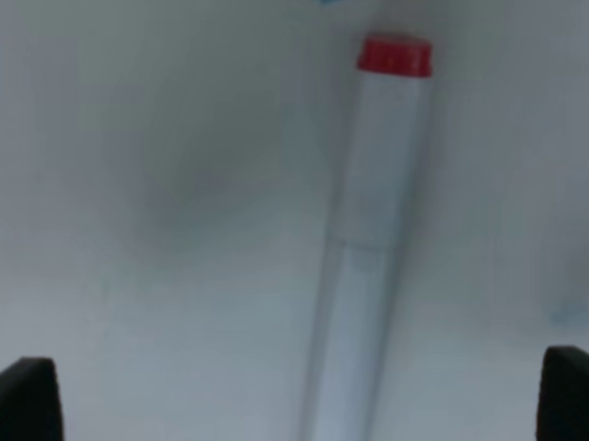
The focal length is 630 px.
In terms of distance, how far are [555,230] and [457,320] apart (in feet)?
0.100

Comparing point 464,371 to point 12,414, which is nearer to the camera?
point 12,414

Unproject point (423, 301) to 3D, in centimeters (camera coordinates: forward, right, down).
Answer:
(15.2, 3.1, 1.9)

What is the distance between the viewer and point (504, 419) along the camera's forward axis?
6.38 inches

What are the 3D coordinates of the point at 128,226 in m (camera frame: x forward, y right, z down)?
(0.154, -0.040, 0.001)

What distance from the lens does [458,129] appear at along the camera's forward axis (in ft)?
0.451

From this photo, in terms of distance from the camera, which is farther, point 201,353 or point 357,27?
point 201,353

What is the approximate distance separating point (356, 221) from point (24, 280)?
0.290 feet

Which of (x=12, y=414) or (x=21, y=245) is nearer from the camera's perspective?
(x=12, y=414)

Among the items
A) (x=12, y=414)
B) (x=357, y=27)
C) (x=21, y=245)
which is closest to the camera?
(x=12, y=414)

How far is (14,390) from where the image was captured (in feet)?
0.331

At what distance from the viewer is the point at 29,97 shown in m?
0.145

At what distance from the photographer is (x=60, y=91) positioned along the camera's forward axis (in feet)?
0.471

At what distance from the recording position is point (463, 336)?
15.4 cm

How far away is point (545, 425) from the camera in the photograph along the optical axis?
4.63 inches

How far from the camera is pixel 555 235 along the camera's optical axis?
144 mm

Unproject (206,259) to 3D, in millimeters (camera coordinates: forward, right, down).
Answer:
(155, -22, 10)

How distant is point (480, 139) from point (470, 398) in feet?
0.217

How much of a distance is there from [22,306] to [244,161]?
0.075m

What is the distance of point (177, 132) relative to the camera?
5.70 inches

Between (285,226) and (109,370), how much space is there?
0.066 meters

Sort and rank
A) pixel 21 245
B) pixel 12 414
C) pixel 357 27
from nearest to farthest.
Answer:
pixel 12 414, pixel 357 27, pixel 21 245
